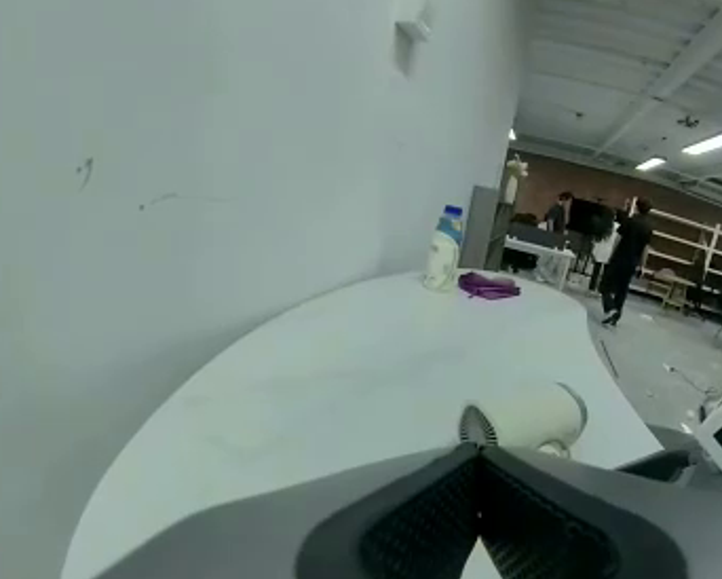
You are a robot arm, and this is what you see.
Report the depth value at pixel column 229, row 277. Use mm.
Estimated at 433 millimetres.

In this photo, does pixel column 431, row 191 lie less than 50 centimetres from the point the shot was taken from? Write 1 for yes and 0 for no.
0

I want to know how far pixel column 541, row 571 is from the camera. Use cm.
6.1 centimetres or so.

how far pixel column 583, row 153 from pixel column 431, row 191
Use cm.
Close to 457.0 centimetres.

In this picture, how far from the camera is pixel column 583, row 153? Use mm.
Depth: 3829 millimetres.

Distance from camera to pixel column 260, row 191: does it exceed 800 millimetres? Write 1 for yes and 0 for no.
0

